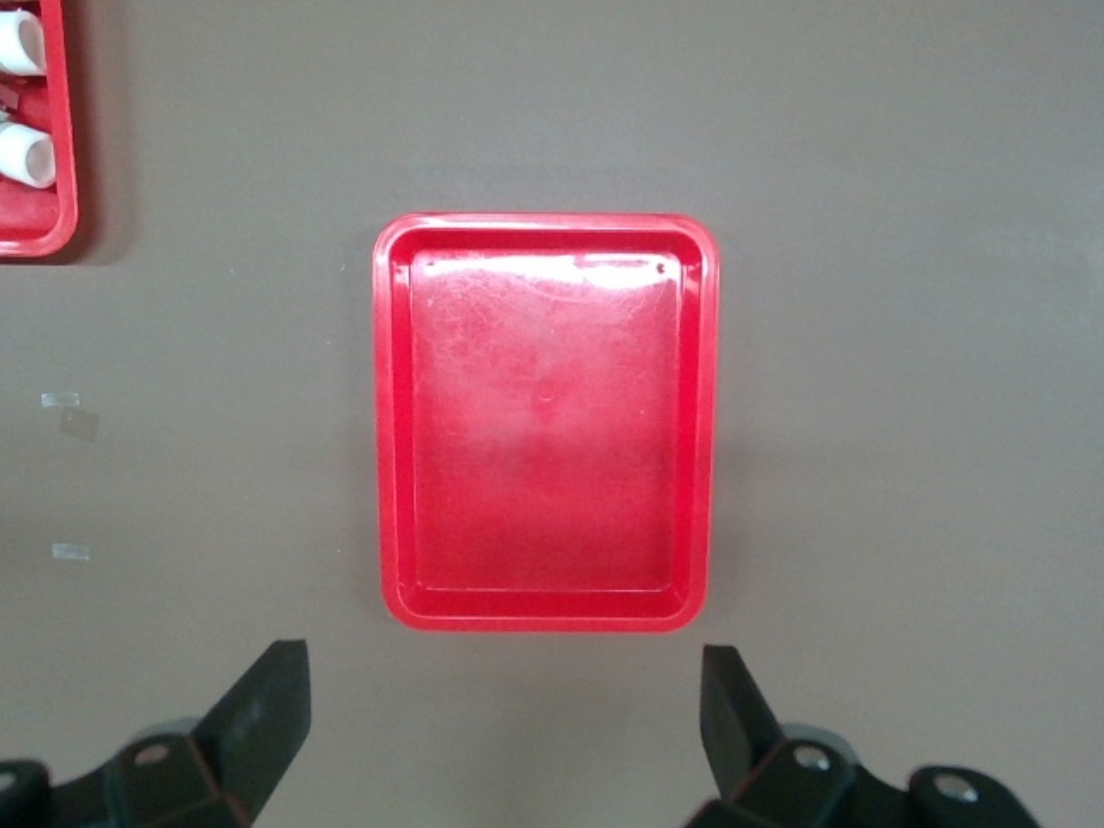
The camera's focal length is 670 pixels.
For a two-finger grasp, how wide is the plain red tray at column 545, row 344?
26 cm.
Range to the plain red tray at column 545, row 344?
54 cm.
